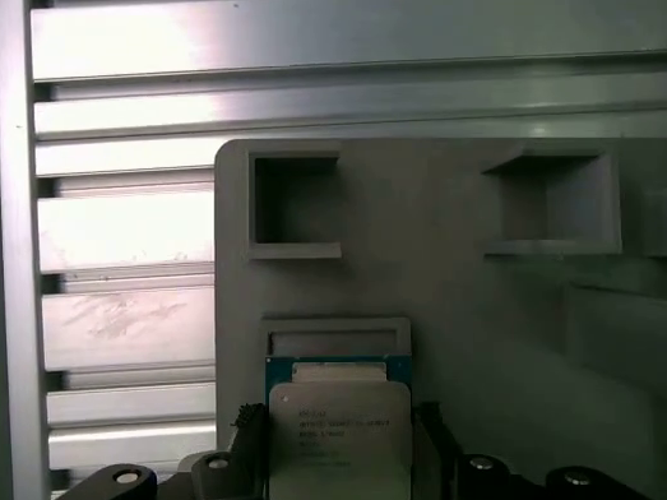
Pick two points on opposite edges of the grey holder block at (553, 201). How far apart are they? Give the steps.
Real size ≈ 4.6 cm
Opposite edges: (499, 201), (619, 201)
Size in the image = 619 - 499 = 120 px
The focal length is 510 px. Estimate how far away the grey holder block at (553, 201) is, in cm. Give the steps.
Depth = focal length × real size / size in the image = 510 × 4.6 / 120 = 19.6 cm
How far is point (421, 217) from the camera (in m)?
0.20
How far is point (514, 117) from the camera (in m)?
0.21
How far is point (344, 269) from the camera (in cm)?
20.4
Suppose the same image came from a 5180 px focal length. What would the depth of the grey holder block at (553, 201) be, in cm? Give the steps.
Depth = focal length × real size / size in the image = 5180 × 4.6 / 120 = 198.6 cm
